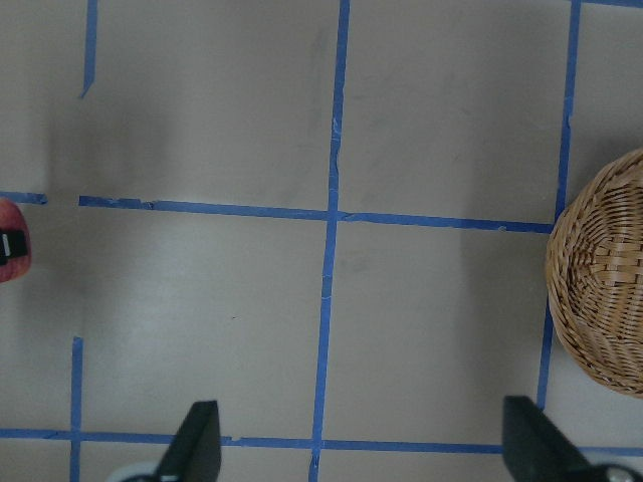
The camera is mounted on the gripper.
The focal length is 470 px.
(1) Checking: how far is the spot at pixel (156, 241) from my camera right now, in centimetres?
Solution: 46.5 cm
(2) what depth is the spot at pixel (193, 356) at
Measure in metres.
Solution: 0.475 m
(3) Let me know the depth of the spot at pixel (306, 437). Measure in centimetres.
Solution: 48.7 cm
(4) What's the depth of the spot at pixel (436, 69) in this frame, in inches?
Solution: 18.5 in
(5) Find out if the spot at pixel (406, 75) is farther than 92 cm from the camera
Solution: No
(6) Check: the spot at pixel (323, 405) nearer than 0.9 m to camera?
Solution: Yes
